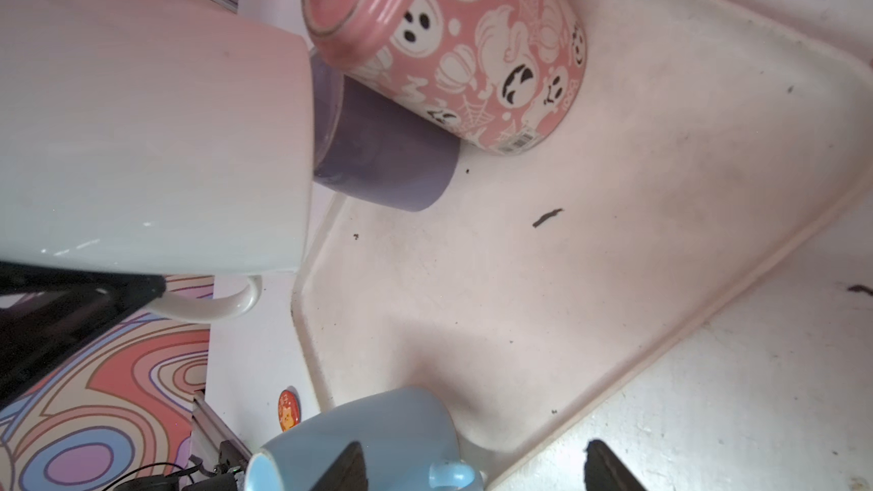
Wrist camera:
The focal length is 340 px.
**Question:** If a divider is placed between the white mug at (158, 94) and the pink ghost-print mug at (459, 35), on which side of it in the image does the white mug at (158, 94) end up, left or right?
**Answer:** left

**Question:** Swinging the camera left or right: which one points it more at the tray at (721, 137)?
**Answer:** right

**Question:** Panning which way, right or left, would carry the white mug at (158, 94) out of view before it ever reaches the centre?
**Answer:** right

